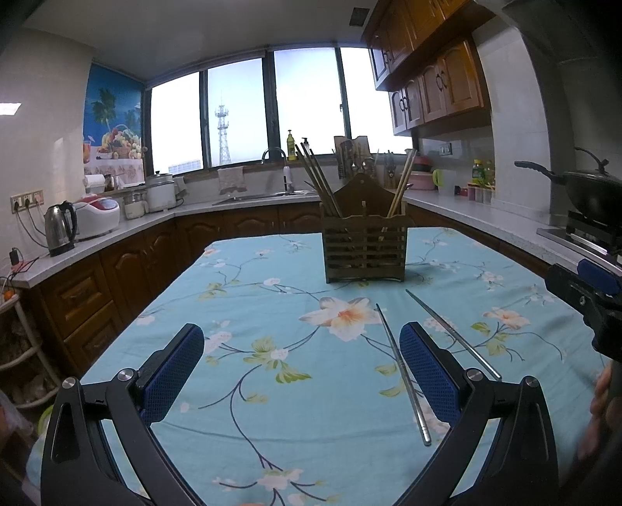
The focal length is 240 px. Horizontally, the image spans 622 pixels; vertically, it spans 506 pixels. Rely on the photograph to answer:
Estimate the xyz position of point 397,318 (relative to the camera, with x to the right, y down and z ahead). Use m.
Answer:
(0.130, 0.083, 0.294)

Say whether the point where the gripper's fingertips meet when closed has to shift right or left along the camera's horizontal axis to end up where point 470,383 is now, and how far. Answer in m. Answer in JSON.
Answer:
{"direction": "right", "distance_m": 0.055}

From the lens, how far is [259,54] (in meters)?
1.65

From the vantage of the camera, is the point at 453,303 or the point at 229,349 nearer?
the point at 229,349

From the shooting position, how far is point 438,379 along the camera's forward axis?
6.7 centimetres

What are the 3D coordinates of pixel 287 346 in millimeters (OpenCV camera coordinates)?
(-14, 105, 264)

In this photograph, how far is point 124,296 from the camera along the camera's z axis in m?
0.92

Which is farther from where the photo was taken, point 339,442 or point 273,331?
point 273,331

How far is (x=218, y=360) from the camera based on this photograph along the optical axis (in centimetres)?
24.2

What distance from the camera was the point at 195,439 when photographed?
142 millimetres

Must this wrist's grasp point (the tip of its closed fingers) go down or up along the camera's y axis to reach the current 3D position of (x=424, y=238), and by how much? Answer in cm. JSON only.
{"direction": "up", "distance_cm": 8.4}

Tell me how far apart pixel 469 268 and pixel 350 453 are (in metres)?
0.43

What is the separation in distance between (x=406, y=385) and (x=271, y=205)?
1330 mm

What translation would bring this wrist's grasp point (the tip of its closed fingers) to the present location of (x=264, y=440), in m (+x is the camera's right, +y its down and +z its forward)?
(-0.027, 0.111, 0.017)

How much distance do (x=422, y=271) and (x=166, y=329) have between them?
454 millimetres

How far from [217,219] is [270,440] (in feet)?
4.72

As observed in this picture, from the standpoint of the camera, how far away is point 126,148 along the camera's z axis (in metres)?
1.62

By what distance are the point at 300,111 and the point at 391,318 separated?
2.10 m

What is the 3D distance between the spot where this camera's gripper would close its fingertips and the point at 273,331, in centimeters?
17.9

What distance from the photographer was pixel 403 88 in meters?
1.39

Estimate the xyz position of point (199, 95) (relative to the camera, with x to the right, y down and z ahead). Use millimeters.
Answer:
(-977, -1555, 1803)

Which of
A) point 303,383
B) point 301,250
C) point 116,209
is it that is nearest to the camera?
point 303,383

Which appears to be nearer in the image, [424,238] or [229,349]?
[229,349]

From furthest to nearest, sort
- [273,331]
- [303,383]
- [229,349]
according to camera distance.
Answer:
[273,331], [229,349], [303,383]

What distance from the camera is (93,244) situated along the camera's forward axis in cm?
77.3

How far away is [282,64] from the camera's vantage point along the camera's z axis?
172.5cm

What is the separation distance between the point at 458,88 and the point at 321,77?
1416 mm
